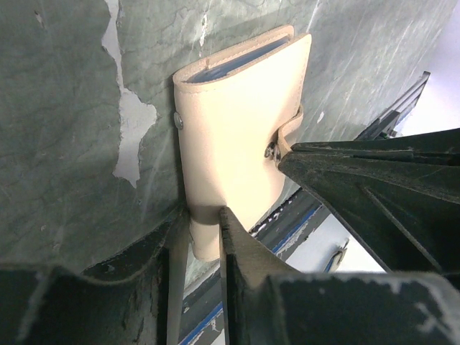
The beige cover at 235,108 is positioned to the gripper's right.
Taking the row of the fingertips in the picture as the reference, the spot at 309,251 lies below it.
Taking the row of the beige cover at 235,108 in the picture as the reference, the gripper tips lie below it.
